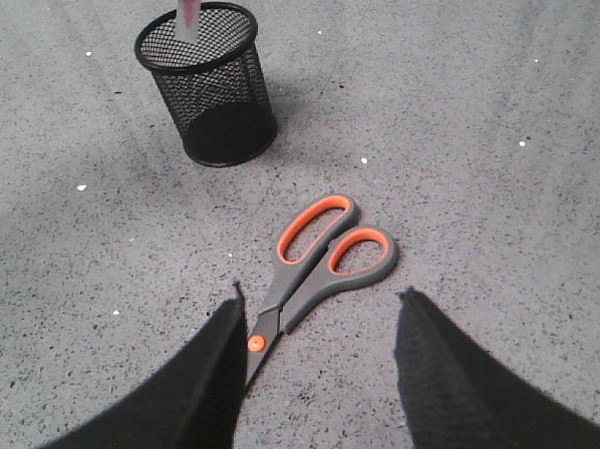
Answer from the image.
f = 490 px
fingertip approach offset of the scissors at (308, 279) (millimetres) = 176
the scissors at (308, 279) sideways correction (millimetres) = 8 to the left
